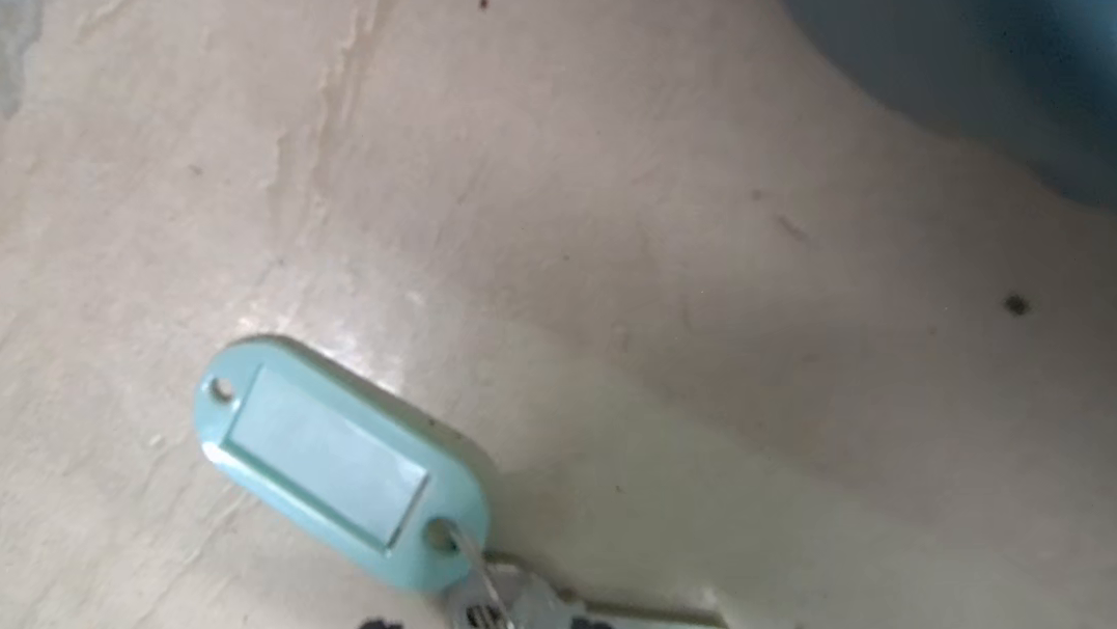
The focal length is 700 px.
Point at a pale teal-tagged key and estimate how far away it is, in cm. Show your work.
Position in the image: (318, 440)
Edge pixels: (208, 368), (448, 527)
Size in the image = sqrt((448 - 208)^2 + (527 - 368)^2) = 288 px
True size: about 4.3 cm
Distance from the camera = focal length * true size / size in the image = 700 * 4.3 / 288 = 10.5 cm
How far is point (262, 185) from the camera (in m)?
0.10
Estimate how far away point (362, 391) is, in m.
0.10
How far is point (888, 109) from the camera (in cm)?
9.1
